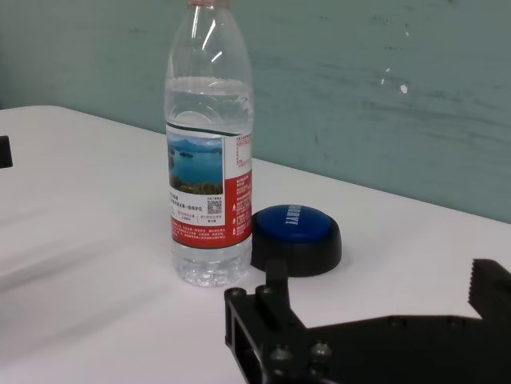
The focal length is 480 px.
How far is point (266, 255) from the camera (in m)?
0.390
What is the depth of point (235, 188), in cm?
34.4
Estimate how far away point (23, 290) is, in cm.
36.2
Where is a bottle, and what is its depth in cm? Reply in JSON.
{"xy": [208, 82], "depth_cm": 31.7}
